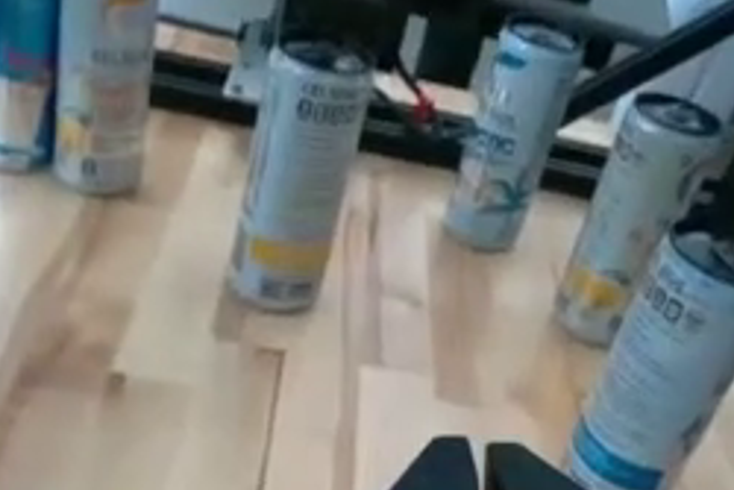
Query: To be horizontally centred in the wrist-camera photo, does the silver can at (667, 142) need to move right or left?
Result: left
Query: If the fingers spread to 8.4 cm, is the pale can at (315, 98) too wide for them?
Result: no
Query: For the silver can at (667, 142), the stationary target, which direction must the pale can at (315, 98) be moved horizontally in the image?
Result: right
